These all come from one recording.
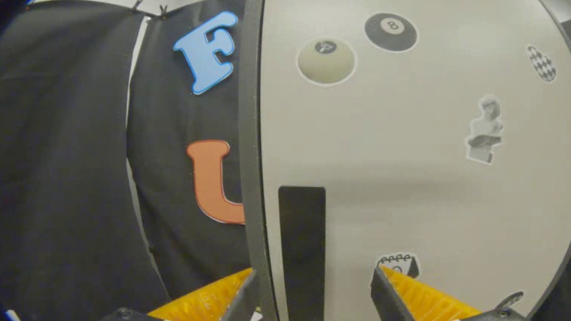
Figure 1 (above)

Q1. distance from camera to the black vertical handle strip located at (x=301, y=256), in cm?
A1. Roughly 18.8 cm

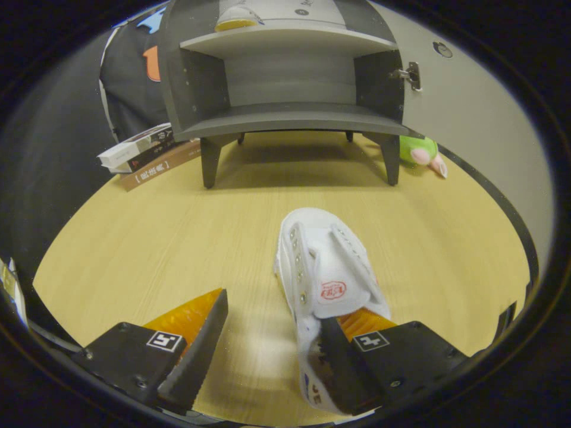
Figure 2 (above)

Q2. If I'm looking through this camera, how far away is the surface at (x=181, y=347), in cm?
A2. Roughly 5.5 cm

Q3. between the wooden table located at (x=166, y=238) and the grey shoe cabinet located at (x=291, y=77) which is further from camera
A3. The grey shoe cabinet

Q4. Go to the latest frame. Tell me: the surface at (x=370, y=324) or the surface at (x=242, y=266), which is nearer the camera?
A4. The surface at (x=370, y=324)

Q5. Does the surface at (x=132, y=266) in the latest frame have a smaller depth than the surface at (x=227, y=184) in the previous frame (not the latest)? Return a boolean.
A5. True

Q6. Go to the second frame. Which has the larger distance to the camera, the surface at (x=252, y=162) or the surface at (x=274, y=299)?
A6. The surface at (x=252, y=162)

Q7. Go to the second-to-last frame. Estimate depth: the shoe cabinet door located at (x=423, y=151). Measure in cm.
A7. Roughly 16.2 cm

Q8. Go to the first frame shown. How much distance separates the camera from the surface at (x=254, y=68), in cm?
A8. Roughly 19.1 cm

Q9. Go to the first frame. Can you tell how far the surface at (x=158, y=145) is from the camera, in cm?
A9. Roughly 82.1 cm

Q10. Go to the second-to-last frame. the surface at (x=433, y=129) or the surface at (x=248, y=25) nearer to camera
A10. The surface at (x=433, y=129)

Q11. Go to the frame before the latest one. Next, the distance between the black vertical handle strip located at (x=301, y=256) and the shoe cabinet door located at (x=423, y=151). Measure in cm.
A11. Roughly 13.9 cm

